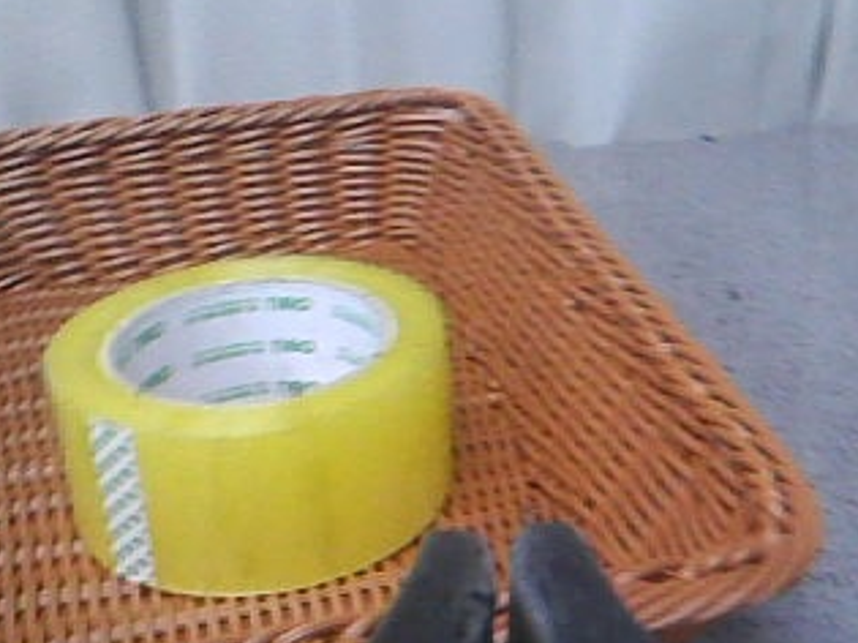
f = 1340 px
For a two-finger grasp, how wide is the tape?
a. 22 cm
b. 10 cm
c. 5 cm
b. 10 cm
Find the distance between the tape and the camera.
a. 71 cm
b. 152 cm
c. 33 cm
d. 15 cm
c. 33 cm
